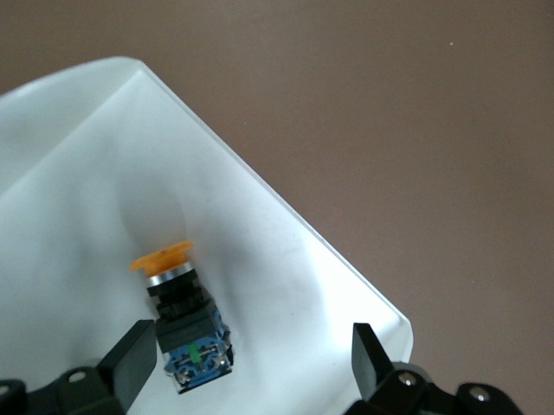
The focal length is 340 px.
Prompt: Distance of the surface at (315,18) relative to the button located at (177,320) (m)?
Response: ~0.418 meters

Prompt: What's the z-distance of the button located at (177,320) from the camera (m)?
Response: ~0.192 meters

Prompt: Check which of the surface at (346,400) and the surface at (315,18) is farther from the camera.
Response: The surface at (315,18)

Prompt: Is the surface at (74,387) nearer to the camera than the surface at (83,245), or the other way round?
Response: The surface at (74,387)

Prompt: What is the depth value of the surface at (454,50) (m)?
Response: ~0.443 meters

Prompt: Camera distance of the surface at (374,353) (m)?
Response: ~0.120 meters

